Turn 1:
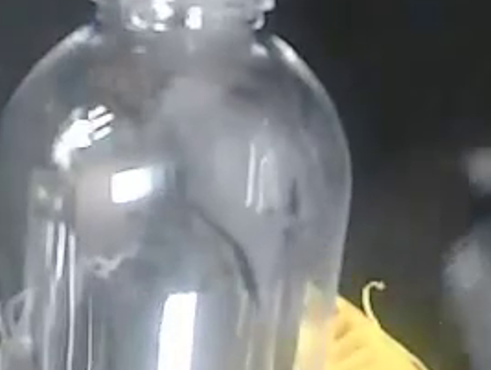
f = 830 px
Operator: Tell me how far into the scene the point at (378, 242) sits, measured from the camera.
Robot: 6.1 in
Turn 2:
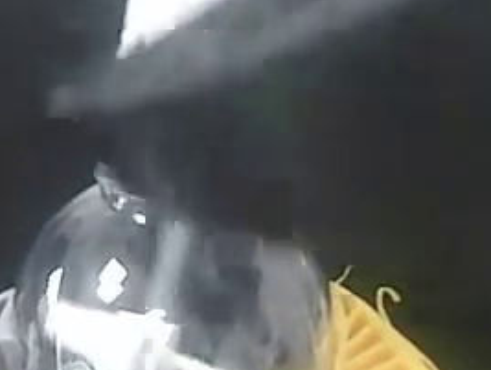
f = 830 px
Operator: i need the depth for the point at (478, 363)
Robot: 10.0 in
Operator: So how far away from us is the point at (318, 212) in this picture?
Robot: 11.7 in
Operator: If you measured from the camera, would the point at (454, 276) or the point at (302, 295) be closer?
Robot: The point at (302, 295)
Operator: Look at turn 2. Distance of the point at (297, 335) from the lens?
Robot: 4.3 in
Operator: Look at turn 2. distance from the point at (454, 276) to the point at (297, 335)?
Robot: 7.1 in
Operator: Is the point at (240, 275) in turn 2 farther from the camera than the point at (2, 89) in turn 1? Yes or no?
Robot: No
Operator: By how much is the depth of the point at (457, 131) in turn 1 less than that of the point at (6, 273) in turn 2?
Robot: 4.6 in
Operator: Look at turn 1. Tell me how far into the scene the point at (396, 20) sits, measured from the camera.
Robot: 5.4 in
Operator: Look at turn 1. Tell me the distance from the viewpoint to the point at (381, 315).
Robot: 6.3 in
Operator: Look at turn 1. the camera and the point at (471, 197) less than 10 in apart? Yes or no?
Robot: Yes
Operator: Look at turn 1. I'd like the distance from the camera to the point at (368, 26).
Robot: 5.4 in
